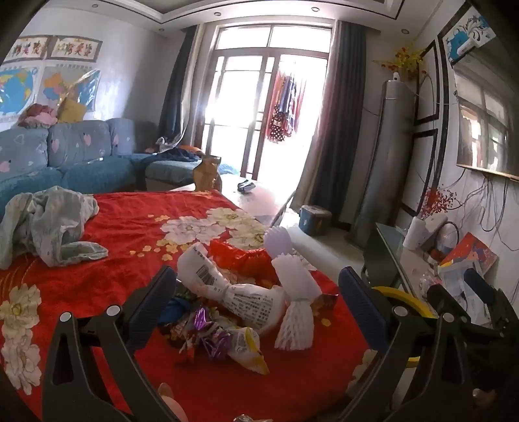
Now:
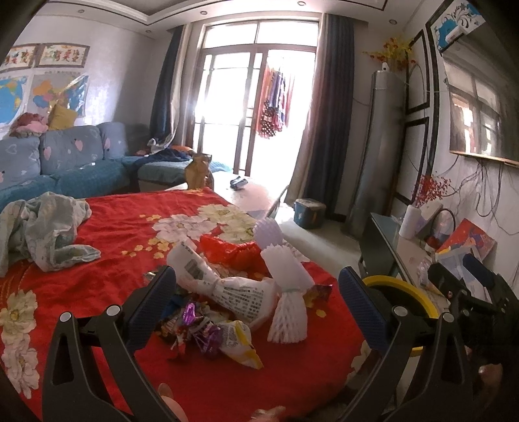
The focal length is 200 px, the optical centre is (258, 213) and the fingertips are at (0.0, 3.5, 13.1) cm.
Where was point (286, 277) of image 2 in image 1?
[295, 286]
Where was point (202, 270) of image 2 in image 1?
[213, 275]
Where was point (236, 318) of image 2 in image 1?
[246, 325]
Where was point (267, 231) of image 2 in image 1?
[277, 240]
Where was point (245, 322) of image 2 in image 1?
[254, 329]
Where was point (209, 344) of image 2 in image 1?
[218, 349]
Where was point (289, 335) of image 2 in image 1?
[296, 342]
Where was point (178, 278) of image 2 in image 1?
[189, 283]
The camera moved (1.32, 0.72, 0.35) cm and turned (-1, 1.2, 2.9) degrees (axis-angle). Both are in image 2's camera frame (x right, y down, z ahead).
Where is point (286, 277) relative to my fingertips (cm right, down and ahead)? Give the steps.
Same point in image 1: (295, 286)
Lens distortion: small
With the camera's turn undone = (295, 286) rotated by (1, -1.2, -2.9) degrees = (294, 280)
Parallax in x = 294 - 286 = 8 px, too small to triangulate
Depth ≈ 26.3 cm
Right of the camera ≈ 3.9 cm
Down from the camera ≈ 8.8 cm
Offset = (right, down, depth) - fingertips = (3.9, 8.8, 26.3) - (0.0, 3.5, 13.1) = (3.9, 5.3, 13.2) cm
Between the fingers? no
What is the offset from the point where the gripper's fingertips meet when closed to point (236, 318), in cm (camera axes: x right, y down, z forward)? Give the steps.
Same point in image 1: (246, 325)
Lens distortion: too large to triangulate
Depth ≈ 24.3 cm
Right of the camera ≈ -2.9 cm
Down from the camera ≈ 14.3 cm
Offset = (right, down, depth) - fingertips = (-2.9, 14.3, 24.3) - (0.0, 3.5, 13.1) = (-2.9, 10.8, 11.2) cm
Between the fingers? no
